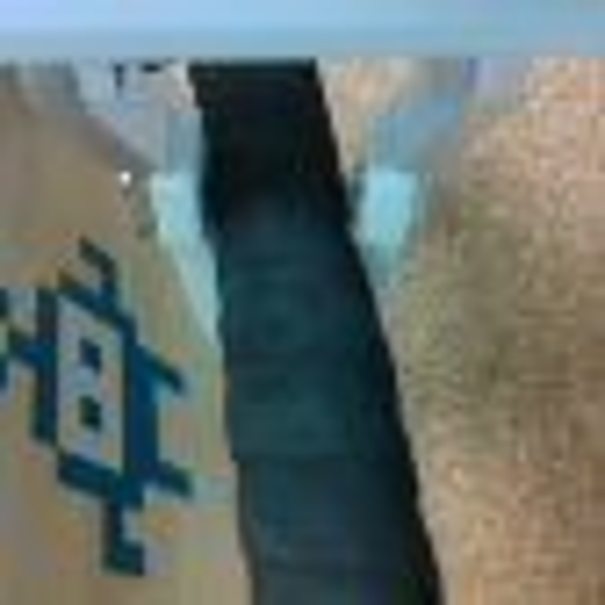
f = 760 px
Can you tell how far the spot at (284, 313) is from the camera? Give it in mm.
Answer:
127 millimeters.
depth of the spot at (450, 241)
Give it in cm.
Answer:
30.0 centimeters.
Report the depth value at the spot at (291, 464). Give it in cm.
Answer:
11.5 centimeters.
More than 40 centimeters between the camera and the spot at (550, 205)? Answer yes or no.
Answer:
No.
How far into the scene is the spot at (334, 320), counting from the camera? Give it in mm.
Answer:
126 millimeters.
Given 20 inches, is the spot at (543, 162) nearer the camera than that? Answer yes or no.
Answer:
Yes.
